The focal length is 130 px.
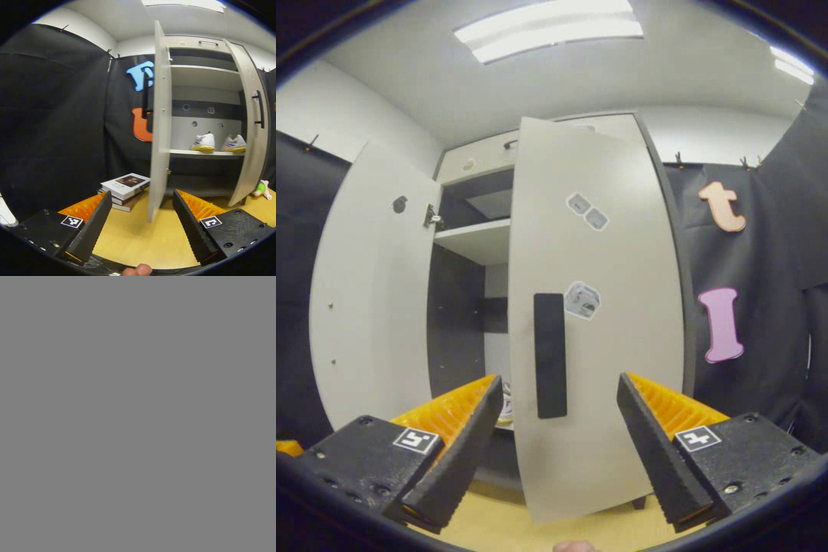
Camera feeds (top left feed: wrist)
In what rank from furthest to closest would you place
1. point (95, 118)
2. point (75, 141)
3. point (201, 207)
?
point (95, 118), point (75, 141), point (201, 207)

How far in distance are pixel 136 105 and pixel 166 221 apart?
3.031 ft

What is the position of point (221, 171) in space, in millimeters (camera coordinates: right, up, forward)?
(511, -233, 600)

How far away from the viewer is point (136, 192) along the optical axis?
0.579 meters

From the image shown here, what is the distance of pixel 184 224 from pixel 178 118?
69.4 cm

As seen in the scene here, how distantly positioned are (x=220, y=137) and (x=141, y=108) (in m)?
0.649

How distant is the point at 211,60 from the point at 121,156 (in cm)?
102.7

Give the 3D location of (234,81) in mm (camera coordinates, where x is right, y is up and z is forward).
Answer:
(512, 354, 439)

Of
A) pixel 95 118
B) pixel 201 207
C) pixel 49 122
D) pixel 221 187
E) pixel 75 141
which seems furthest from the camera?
pixel 95 118

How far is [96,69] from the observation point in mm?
823

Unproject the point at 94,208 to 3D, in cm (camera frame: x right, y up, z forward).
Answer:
(-4.5, -8.0, 9.8)

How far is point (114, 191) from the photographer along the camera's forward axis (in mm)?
511

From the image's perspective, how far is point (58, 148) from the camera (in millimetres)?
627

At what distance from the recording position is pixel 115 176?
1.039m

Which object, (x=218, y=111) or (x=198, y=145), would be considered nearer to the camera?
(x=198, y=145)

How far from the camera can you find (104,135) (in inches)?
38.52

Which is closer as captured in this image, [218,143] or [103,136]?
[218,143]

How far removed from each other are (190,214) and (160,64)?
322 millimetres

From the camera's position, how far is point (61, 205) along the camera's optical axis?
0.583 m

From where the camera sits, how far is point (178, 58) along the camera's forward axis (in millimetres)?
546

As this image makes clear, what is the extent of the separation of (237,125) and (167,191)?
2.085 ft

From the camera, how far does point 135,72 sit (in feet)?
3.162

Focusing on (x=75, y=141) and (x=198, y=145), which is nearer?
(x=198, y=145)
